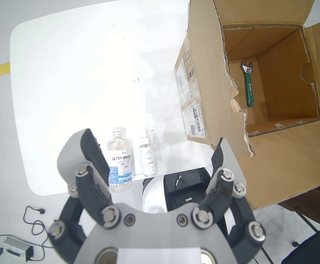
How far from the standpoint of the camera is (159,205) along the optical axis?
2.207ft

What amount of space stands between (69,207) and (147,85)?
376 millimetres

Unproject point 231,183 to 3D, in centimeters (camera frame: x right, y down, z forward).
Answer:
(4.6, 3.3, 7.8)

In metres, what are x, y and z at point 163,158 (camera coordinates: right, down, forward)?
(0.010, 0.086, 0.402)

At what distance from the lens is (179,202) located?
768mm

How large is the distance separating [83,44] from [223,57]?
0.446m

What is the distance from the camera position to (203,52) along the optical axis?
17.7 centimetres

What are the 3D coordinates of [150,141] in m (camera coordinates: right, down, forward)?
(-0.030, 0.031, 0.396)

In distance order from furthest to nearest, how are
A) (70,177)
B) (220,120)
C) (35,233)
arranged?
(35,233) > (220,120) > (70,177)

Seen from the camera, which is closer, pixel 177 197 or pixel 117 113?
pixel 117 113

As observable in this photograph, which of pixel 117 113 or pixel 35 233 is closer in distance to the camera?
pixel 117 113

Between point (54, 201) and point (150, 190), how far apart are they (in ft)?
2.834

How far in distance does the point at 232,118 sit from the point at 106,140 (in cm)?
35.4

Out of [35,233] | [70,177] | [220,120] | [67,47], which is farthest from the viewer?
[35,233]

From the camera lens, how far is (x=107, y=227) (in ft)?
0.173

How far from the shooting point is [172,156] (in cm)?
40.4

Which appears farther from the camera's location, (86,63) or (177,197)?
(177,197)

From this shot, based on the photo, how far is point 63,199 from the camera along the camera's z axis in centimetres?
93.9

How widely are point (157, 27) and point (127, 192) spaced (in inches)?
41.31

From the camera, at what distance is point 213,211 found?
2.47 inches

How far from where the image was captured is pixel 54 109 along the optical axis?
14.60 inches

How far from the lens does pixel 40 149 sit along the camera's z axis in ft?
1.209

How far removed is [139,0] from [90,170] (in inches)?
22.09
